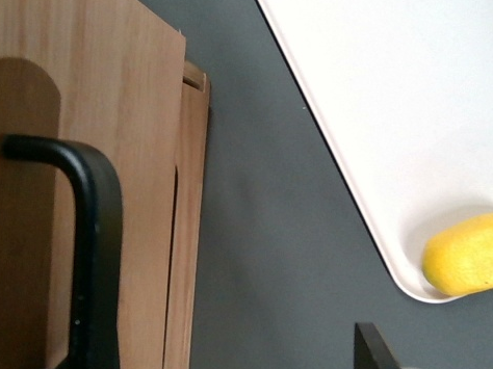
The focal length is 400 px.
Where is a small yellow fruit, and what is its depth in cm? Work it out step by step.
Pixel: (485, 252)
Endpoints: (469, 218), (491, 286)
Size in pixels = √((491 − 469)² + (286 − 218)²) = 71 px
Real size ≈ 5.1 cm
Depth = focal length × real size / size in pixels = 400 × 5.1 / 71 = 28.7 cm
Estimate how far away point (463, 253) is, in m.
0.292
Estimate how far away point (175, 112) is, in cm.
24.2
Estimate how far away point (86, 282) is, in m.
0.107
